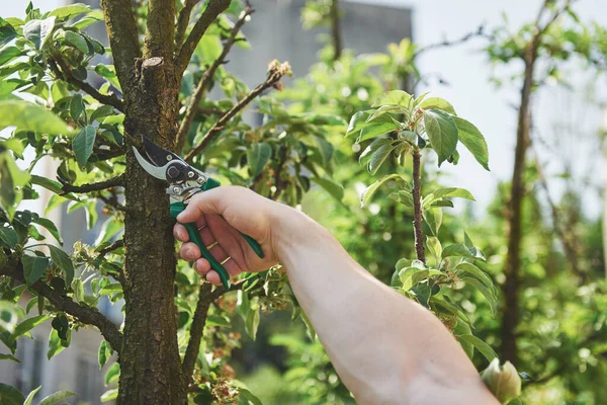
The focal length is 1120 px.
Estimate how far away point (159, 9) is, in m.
1.359
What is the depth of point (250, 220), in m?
1.268
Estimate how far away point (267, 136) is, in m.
1.666
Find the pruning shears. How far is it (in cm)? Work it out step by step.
Pixel: (185, 192)
Edge pixels: (145, 138), (228, 288)
Span in the image = sqrt((228 - 145)^2 + (288 - 138)^2) = 171 px
Real span ≈ 19.9 cm
Distance from the camera = focal length * real span / span in the image = 1120 * 19.9 / 171 = 130.3 cm
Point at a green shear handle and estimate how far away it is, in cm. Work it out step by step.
Pixel: (199, 242)
Edge pixels: (181, 201), (229, 288)
Span in the image = sqrt((229 - 181)^2 + (288 - 201)^2) = 99 px
Real span ≈ 11.6 cm
Distance from the camera = focal length * real span / span in the image = 1120 * 11.6 / 99 = 131.2 cm
